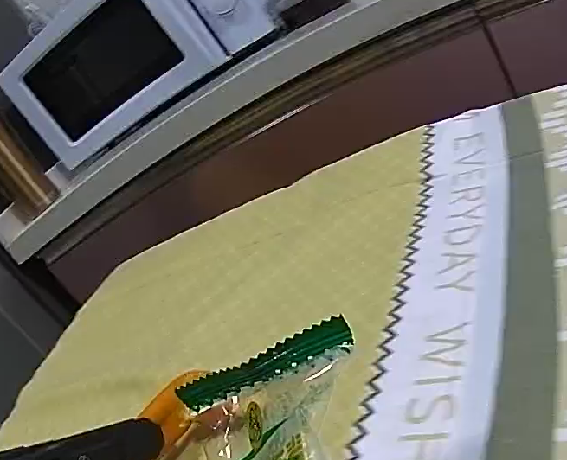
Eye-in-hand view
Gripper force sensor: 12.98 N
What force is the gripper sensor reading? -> The gripper force sensor reads 12.98 N.
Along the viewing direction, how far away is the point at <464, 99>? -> 622mm.
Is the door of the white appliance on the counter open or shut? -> The door of the white appliance is shut.
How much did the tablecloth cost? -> Can't tell from the photo.
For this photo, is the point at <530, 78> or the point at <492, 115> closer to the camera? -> The point at <492, 115>.
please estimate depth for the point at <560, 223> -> 215mm.
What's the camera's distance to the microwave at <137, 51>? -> 831mm.
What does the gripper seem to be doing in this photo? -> It seems to be picking up or holding a clear plastic packet with a green edge above the table.
